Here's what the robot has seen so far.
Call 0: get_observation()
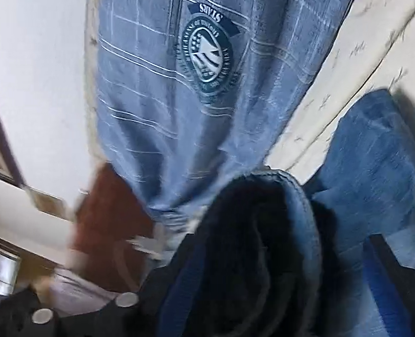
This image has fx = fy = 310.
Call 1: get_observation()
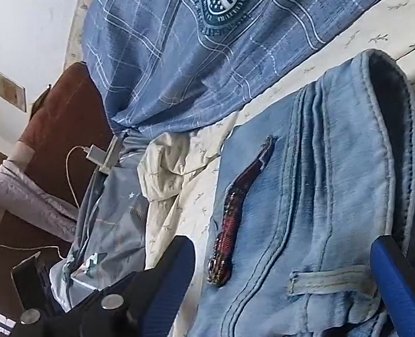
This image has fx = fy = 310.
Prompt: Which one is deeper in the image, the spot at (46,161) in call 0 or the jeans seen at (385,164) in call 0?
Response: spot at (46,161) in call 0

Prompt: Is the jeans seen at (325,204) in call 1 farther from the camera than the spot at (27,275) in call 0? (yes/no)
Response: No.

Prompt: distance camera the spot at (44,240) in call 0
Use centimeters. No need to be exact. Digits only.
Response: 250

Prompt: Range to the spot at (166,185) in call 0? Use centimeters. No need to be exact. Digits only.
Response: 77

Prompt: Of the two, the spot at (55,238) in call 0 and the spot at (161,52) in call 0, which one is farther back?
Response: spot at (55,238) in call 0

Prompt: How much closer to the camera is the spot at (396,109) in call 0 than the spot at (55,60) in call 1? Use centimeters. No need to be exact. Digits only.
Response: 110

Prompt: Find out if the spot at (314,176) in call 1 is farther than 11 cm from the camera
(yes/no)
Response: Yes.

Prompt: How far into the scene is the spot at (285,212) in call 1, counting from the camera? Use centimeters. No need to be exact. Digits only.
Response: 19

